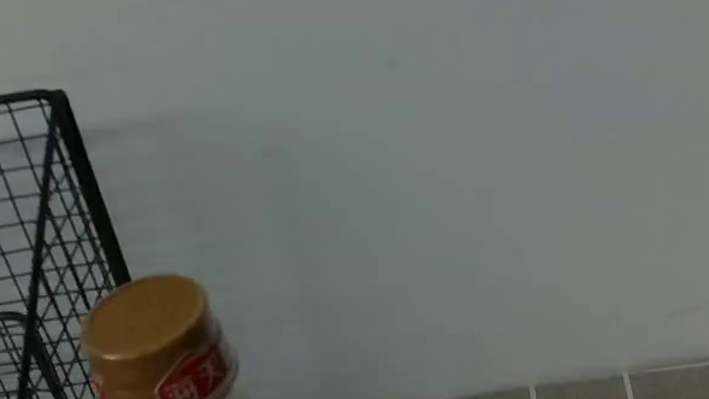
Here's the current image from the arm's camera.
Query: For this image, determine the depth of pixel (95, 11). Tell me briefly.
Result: Approximately 0.470 meters.
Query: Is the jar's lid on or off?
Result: The jar's lid is on.
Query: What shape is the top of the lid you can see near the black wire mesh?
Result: Round, like a disc
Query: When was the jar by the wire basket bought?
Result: I can't tell from the photo when the jar was bought.
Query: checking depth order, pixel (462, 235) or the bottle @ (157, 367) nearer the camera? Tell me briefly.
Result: the bottle @ (157, 367)
